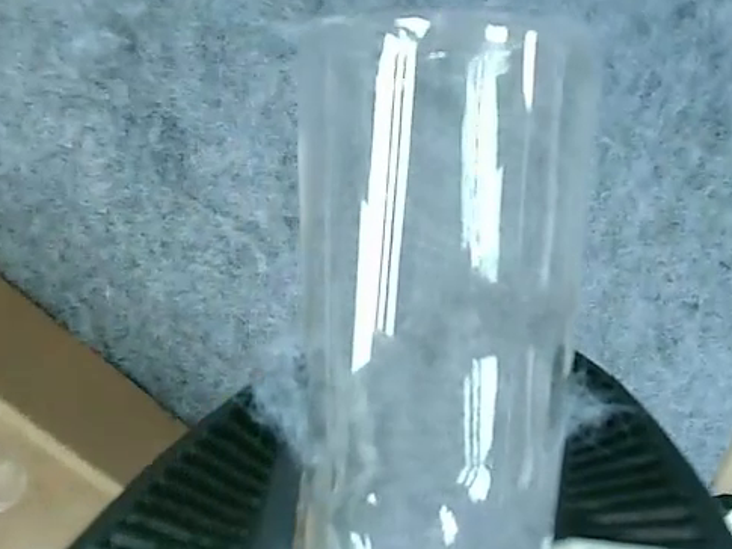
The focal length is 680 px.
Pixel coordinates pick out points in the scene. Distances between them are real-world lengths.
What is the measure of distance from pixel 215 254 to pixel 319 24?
0.072 meters

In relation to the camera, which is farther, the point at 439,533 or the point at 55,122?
the point at 55,122

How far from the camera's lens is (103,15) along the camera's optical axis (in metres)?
0.170

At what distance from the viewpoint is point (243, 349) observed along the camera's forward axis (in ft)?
0.708

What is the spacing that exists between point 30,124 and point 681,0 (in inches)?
6.70

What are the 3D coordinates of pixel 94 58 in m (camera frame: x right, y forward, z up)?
(-0.069, 0.175, 0.055)

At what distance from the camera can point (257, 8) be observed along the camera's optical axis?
169 mm

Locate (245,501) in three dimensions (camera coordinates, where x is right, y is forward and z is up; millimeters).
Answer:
(-17, 95, -31)

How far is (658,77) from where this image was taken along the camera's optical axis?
17.7 cm

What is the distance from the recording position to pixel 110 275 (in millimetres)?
203

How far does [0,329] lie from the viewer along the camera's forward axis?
0.613 feet

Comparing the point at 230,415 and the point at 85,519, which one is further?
the point at 85,519

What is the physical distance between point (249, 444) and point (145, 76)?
0.366ft

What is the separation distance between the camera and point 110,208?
19.3cm

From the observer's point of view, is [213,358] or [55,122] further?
[213,358]

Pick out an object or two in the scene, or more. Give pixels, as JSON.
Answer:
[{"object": "bottle", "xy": [439, 302]}]

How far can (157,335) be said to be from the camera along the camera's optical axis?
0.699ft

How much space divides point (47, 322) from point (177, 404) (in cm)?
4.9
